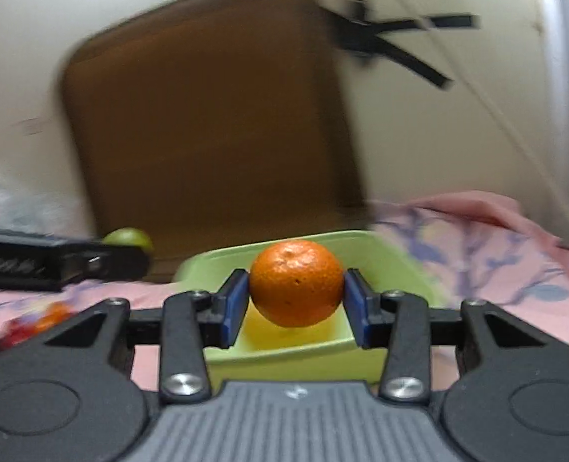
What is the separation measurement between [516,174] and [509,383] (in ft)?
1.52

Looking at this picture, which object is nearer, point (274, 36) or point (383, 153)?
point (274, 36)

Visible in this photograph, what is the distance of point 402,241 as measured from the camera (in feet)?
1.33

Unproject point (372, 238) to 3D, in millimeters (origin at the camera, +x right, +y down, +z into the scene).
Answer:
(79, 8, 333)

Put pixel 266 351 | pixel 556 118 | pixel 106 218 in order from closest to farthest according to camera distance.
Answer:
pixel 266 351 → pixel 556 118 → pixel 106 218

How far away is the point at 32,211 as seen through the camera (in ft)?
1.60

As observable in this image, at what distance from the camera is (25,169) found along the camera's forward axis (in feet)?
1.65

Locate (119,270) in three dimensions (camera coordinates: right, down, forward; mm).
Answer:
(-73, 19, 154)

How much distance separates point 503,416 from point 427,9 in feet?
1.48

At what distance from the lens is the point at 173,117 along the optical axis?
0.43m

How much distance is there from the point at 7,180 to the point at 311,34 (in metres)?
0.54

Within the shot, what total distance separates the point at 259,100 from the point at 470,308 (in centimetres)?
37.1

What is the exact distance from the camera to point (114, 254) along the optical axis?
153 mm

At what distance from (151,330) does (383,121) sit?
0.39 m

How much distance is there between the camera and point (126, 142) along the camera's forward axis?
17.72 inches

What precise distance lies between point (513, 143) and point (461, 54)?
0.438 feet

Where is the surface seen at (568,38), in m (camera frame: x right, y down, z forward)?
(0.346, -0.221, 0.309)

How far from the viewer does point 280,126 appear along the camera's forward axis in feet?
1.36

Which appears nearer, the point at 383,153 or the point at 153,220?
the point at 383,153

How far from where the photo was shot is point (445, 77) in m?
0.39

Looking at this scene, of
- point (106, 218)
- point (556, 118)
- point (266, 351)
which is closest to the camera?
point (266, 351)

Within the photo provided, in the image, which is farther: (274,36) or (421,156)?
(421,156)

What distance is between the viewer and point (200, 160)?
1.449ft
